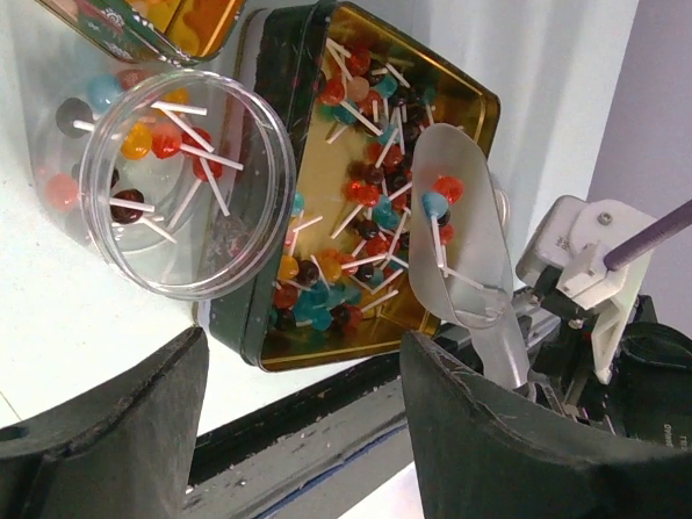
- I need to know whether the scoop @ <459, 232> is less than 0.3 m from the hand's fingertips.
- yes
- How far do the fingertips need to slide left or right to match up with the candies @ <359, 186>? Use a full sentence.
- Measured sideways from the fingers, the position of the candies @ <359, 186> is 3.6 cm to the right.
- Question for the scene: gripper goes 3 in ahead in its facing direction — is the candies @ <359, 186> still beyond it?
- yes
